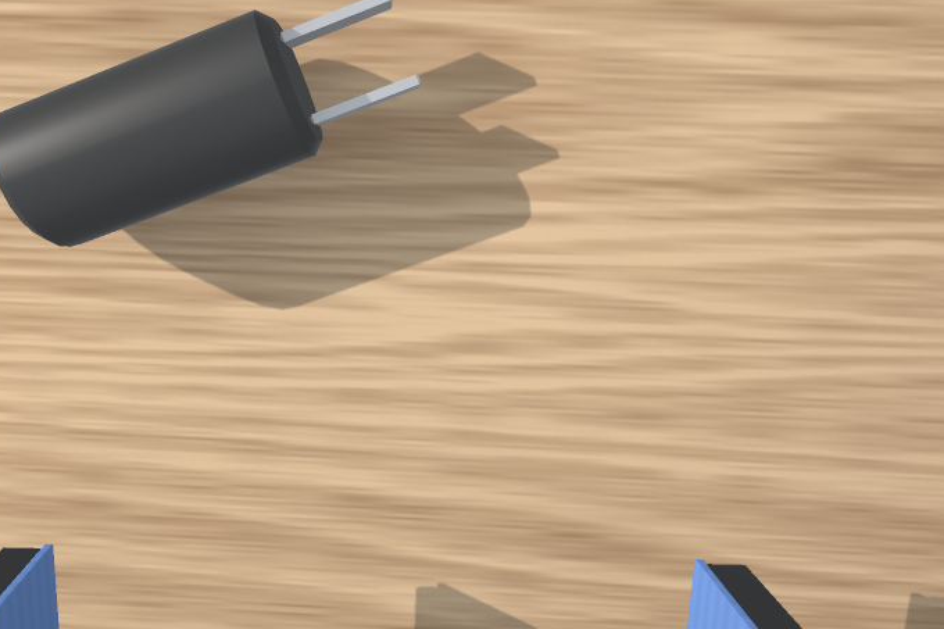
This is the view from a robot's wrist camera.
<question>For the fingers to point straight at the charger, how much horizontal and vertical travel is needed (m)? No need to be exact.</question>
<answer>0.03 to the left, 0.07 up</answer>
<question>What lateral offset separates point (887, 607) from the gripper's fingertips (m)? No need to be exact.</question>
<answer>0.10 to the right</answer>
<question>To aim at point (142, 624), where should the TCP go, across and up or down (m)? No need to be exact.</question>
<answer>0.05 to the left, 0.03 down</answer>
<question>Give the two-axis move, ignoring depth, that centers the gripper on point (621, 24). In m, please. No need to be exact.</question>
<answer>0.04 to the right, 0.09 up</answer>
